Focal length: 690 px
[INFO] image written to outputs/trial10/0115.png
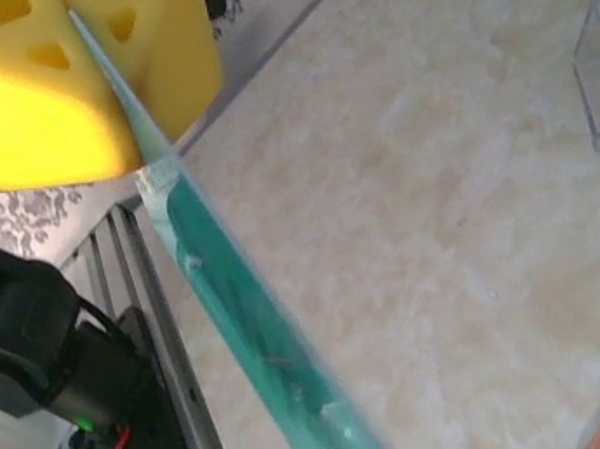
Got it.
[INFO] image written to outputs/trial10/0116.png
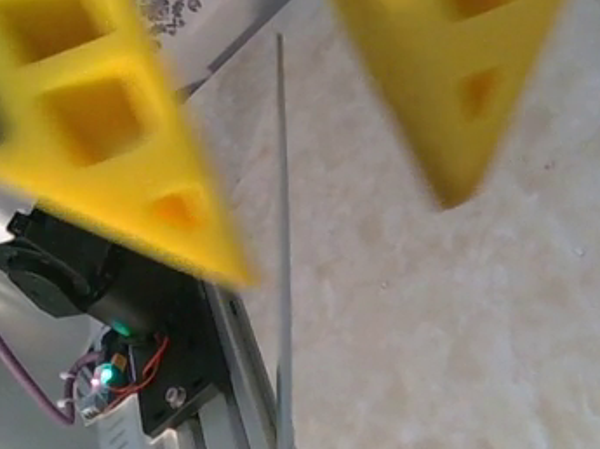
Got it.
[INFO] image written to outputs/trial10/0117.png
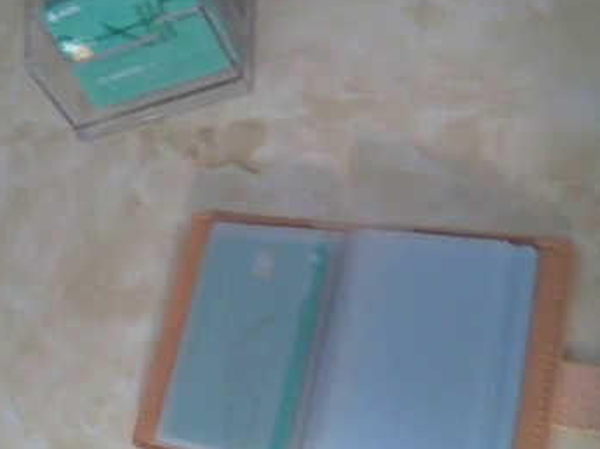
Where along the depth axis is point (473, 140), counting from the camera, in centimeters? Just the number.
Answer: 26.9
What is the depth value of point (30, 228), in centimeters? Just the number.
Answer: 36.0
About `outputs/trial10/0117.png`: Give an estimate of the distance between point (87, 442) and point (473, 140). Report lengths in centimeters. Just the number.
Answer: 20.7
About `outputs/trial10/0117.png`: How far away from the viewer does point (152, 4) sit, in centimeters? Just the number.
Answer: 31.7
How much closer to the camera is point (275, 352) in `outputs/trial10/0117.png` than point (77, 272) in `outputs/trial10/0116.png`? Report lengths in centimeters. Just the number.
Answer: 14.5
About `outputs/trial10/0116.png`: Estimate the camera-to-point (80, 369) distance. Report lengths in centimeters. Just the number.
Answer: 52.6
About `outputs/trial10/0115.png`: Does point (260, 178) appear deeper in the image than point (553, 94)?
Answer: yes
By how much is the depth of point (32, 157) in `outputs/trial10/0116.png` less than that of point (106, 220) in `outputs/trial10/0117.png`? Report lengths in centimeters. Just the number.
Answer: 25.8
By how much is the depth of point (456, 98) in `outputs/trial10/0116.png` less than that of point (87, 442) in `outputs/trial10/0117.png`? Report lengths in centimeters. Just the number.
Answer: 20.6
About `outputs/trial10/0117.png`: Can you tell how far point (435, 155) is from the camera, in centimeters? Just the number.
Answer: 27.4
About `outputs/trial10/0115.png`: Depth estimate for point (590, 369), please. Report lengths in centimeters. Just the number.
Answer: 28.5
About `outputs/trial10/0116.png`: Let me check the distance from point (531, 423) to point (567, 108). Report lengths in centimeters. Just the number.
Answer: 17.4
